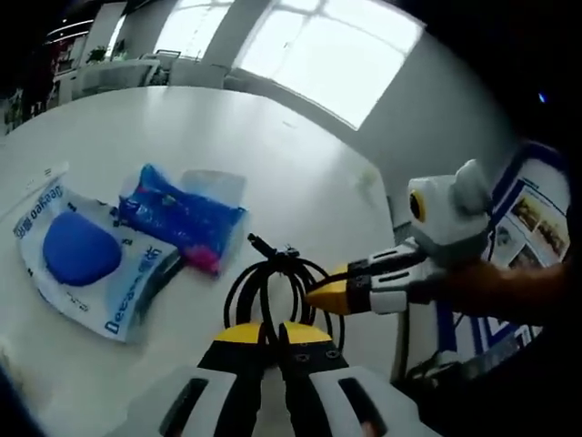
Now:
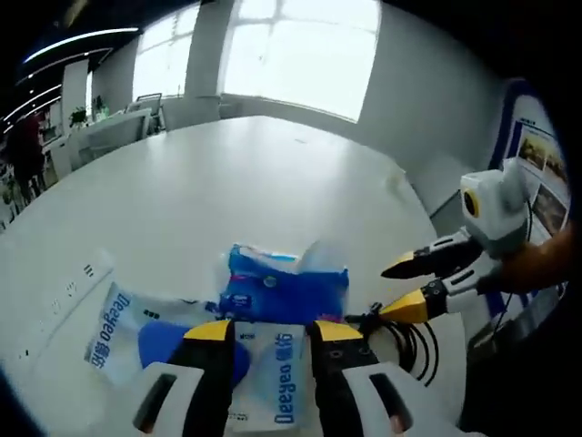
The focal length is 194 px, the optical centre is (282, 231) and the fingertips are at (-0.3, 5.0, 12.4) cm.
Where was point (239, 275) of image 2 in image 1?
[145, 188]
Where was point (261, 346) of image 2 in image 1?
[132, 253]
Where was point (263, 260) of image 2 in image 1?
[166, 177]
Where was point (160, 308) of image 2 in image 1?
[80, 203]
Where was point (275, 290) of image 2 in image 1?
[169, 209]
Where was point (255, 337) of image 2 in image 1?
[132, 244]
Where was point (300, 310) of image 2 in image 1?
[180, 233]
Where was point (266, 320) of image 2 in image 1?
[148, 231]
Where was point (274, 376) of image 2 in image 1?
[127, 283]
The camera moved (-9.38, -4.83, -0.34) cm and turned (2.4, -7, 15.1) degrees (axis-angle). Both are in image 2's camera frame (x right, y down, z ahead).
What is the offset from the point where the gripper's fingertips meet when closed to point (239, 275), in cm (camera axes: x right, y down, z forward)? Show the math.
In image 1: (145, 188)
Lens distortion: too large to triangulate
Depth by eye ≈ 19.6 cm
Right of the camera ≈ -4.4 cm
Down from the camera ≈ 4.6 cm
From the fingertips = (right, down, depth) - fingertips = (-4.4, 4.6, 19.6) - (-0.3, 5.0, 12.4) = (-4.1, -0.4, 7.2) cm
Between the fingers? no
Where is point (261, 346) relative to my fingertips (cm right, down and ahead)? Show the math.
In image 1: (132, 253)
Lens distortion: too large to triangulate
Depth by eye ≈ 16.2 cm
Right of the camera ≈ -2.0 cm
Down from the camera ≈ 11.0 cm
From the fingertips = (right, down, depth) - fingertips = (-2.0, 11.0, 16.2) - (-0.3, 5.0, 12.4) = (-1.7, 6.0, 3.8) cm
Between the fingers? no
